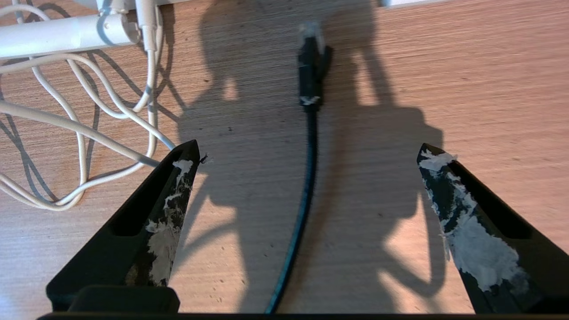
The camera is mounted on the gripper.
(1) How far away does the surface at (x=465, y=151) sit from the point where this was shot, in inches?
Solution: 5.7 in.
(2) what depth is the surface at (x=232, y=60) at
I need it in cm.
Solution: 15.1 cm.
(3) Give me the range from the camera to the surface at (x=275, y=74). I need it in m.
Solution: 0.150 m.
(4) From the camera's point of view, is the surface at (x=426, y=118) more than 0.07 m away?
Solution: Yes.
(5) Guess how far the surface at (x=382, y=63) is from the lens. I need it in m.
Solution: 0.144 m.
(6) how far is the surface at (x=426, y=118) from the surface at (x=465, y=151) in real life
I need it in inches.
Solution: 1.0 in.
